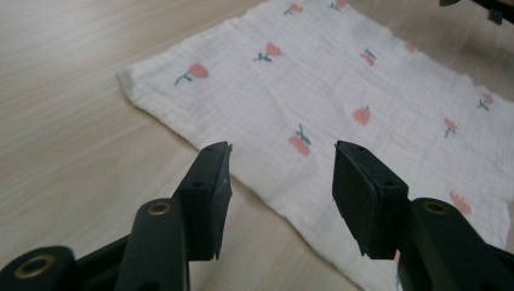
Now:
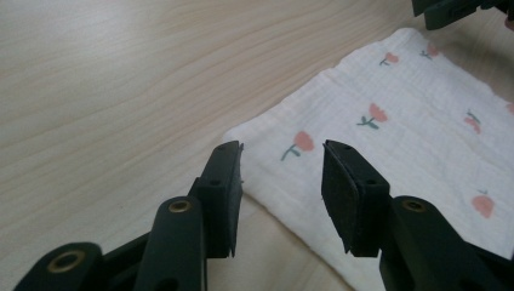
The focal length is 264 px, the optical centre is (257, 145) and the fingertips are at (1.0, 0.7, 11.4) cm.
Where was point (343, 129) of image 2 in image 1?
[239, 62]
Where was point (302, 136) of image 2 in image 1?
[196, 67]
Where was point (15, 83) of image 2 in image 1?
out of view
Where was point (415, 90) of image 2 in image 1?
[315, 33]
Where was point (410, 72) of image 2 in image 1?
[313, 19]
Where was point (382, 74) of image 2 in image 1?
[285, 21]
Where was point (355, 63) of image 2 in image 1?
[260, 13]
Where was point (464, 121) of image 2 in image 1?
[360, 56]
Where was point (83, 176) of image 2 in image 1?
out of view
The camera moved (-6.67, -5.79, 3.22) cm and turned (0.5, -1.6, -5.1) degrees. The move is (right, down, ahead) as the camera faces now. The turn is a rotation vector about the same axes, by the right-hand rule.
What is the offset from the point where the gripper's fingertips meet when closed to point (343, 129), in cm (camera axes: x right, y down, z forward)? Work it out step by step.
Same point in image 1: (239, 62)
Lens distortion: small
Corrected for the turn = (239, 62) rotated by (-0.5, 1.6, 5.1) degrees = (254, 64)
Shift in x = 254 − 343 = -89 px
Pixels from centre = 254 − 257 = -3 px
Depth = (focal length × move right − pixels from centre × move ahead) ÷ shift = (264 × (-6.67) − (-3) × 3.22) ÷ (-89) = (-1760.88 − (-9.66)) ÷ (-89) = -1751.22 ÷ (-89) = 19.7 cm
Right of the camera = (x − centre x) × depth ÷ focal length = (343 − 257) × 19.7 ÷ 264 = 6.4 cm
Down from the camera = (y − centre y) × depth ÷ focal length = (129 − 145) × 19.7 ÷ 264 = -1.2 cm
From the fingertips = (right, down, depth) − fingertips = (6.4, -1.2, 19.7) − (1.0, 0.7, 11.4) = (5.4, -1.9, 8.3) cm
Would closing now pinch that exact spot? no
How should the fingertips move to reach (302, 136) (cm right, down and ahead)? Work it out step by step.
Same point in image 1: (196, 67)
Lens distortion: small
Corrected for the turn = (196, 67) rotated by (-0.5, 1.6, 5.1) degrees = (211, 65)
Shift in x = 211 − 302 = -91 px
Pixels from centre = 211 − 257 = -46 px
Depth = (focal length × move right − pixels from centre × move ahead) ÷ shift = (264 × (-6.67) − (-46) × 3.22) ÷ (-91) = (-1760.88 − (-148.12)) ÷ (-91) = -1612.76 ÷ (-91) = 17.7 cm
Right of the camera = (x − centre x) × depth ÷ focal length = (302 − 257) × 17.7 ÷ 264 = 3.0 cm
Down from the camera = (y − centre y) × depth ÷ focal length = (136 − 145) × 17.7 ÷ 264 = -0.6 cm
From the fingertips = (right, down, depth) − fingertips = (3.0, -0.6, 17.7) − (1.0, 0.7, 11.4) = (2.0, -1.3, 6.3) cm
Would closing now pinch that exact spot? no
